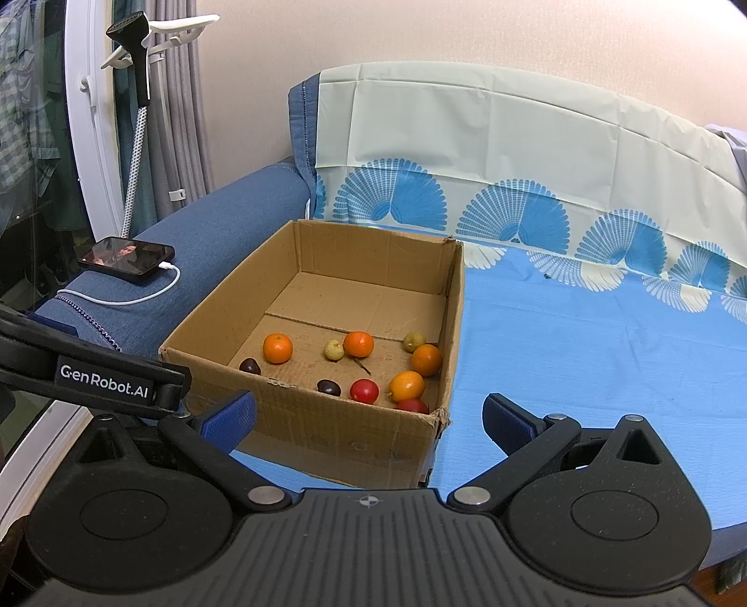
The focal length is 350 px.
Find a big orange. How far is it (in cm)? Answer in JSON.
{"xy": [278, 346], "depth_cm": 41.5}
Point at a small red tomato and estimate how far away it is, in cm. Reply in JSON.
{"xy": [364, 391], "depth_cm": 36.8}
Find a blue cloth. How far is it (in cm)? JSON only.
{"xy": [214, 232], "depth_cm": 49.4}
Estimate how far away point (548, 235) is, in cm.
71.4
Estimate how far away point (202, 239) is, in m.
0.47
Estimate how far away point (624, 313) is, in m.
0.55
